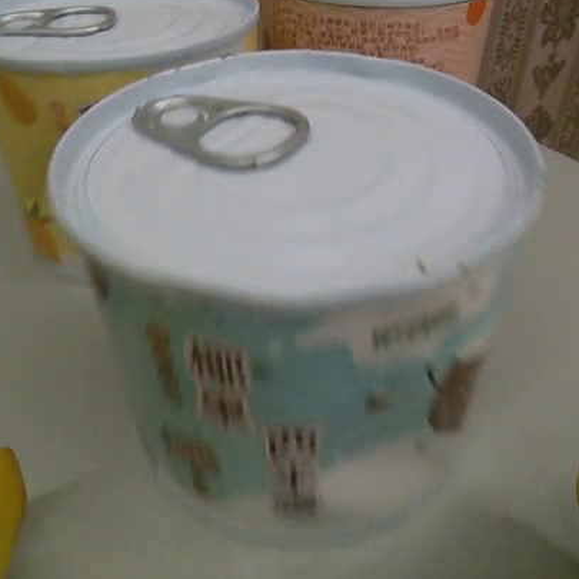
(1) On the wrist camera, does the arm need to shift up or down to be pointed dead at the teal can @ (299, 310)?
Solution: up
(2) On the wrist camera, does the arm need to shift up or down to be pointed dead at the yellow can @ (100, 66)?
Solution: up
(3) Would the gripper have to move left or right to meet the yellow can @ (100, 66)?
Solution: left
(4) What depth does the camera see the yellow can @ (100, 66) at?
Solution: about 4.5 in
